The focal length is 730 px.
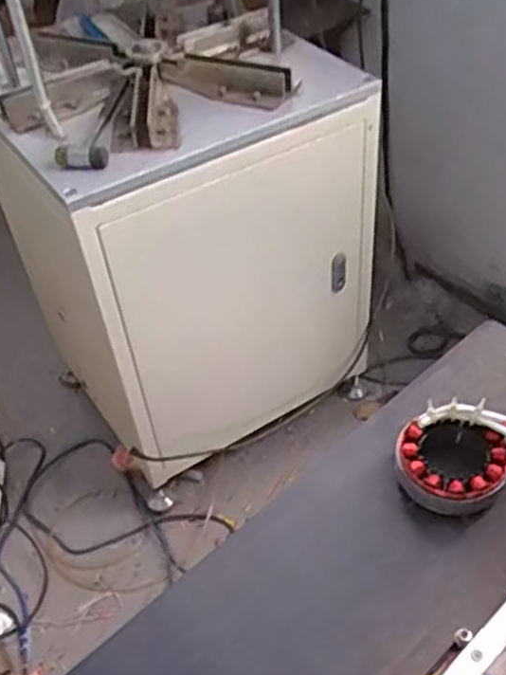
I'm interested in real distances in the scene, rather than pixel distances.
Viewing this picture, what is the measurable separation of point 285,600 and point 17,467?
126.5cm

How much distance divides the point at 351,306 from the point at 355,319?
0.036m

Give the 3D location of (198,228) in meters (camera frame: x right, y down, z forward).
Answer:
(-0.084, -0.169, 1.151)

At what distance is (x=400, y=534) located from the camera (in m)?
0.558

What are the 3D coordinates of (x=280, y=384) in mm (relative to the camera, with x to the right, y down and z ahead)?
(58, 97, 1494)

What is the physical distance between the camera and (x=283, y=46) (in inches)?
50.27

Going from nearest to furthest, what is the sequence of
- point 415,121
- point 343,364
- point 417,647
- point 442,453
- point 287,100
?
1. point 417,647
2. point 442,453
3. point 287,100
4. point 343,364
5. point 415,121

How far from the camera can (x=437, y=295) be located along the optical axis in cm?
190.0

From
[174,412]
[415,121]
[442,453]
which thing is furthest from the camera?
[415,121]

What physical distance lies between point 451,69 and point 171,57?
822 mm

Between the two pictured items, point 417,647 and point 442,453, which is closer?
point 417,647

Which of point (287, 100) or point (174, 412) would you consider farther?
point (174, 412)

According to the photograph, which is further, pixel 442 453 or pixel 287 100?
pixel 287 100

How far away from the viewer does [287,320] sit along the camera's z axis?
1.394 m

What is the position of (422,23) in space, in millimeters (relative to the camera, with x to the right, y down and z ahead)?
(387, -713, 1706)

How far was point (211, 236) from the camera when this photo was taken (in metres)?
1.176

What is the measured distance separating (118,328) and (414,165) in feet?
3.425

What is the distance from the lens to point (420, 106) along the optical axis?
1822 millimetres

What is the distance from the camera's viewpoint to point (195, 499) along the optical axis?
1529 mm

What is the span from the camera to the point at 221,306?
1.286 metres

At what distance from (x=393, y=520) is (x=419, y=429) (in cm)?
7.6

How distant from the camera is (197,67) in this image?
4.096 ft

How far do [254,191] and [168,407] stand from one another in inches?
16.86
